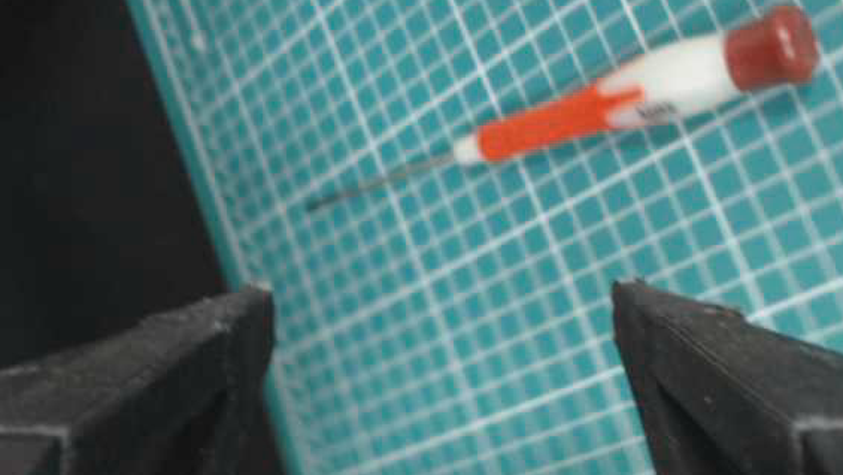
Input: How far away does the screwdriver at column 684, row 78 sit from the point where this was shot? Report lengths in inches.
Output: 9.4 in.
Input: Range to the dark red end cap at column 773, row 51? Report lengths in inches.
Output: 8.6 in.
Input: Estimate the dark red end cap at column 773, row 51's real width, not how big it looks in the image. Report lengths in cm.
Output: 2.1 cm.
